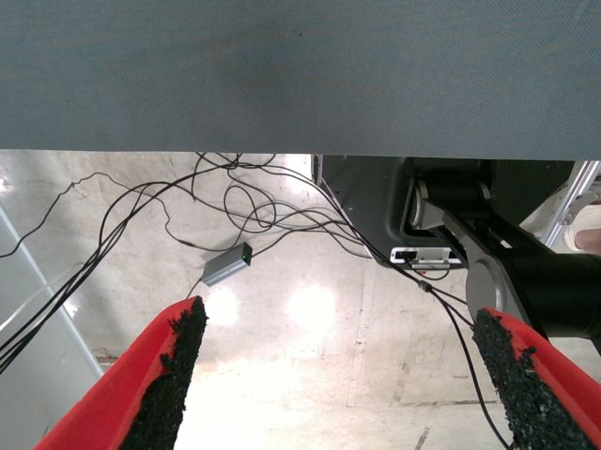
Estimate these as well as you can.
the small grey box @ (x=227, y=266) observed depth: 138.0 centimetres.
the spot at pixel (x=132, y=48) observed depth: 17.5 centimetres.
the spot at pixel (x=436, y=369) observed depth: 204.6 centimetres.
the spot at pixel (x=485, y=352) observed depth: 9.4 centimetres.
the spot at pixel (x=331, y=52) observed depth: 17.8 centimetres.
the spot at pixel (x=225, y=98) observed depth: 19.1 centimetres.
